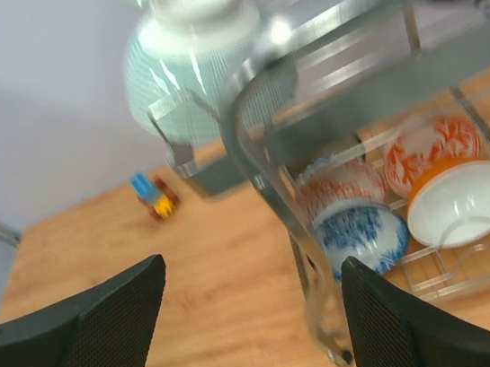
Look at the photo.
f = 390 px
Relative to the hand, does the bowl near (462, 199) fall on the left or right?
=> Right
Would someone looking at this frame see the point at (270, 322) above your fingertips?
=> No
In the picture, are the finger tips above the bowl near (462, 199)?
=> No
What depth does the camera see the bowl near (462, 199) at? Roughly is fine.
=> 433 mm
